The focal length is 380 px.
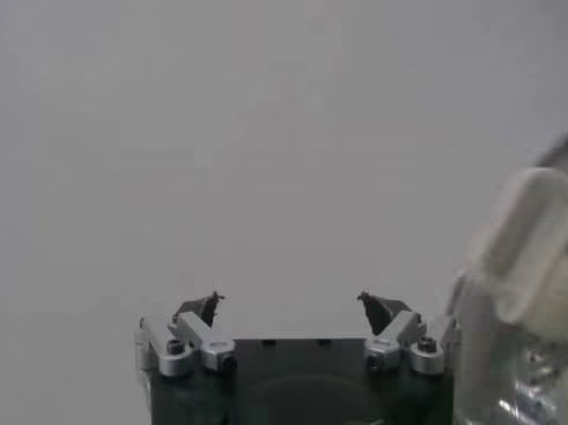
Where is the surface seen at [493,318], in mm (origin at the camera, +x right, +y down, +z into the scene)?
(187, 95, 345)

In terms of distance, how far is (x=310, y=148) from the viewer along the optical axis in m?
0.61

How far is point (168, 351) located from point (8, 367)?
568 millimetres

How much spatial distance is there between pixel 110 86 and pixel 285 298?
435 mm

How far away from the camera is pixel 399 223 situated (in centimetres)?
60.6

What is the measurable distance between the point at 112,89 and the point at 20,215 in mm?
242

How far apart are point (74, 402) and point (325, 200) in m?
0.49

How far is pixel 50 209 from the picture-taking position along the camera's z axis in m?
0.57

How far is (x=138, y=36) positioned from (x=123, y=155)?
0.642ft

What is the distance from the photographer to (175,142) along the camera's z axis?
59.7 cm

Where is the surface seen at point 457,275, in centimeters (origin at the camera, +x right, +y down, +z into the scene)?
(26.8, 9.8, 59.7)

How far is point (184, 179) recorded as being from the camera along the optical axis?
59.3 cm

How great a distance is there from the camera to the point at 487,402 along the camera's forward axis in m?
0.32

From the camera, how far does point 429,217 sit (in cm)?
60.7

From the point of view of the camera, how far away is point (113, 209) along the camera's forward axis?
58.0 cm

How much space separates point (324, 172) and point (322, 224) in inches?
3.26

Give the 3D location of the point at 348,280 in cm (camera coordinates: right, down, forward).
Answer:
(10.0, 10.5, 59.6)

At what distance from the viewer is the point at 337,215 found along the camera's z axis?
60.4cm
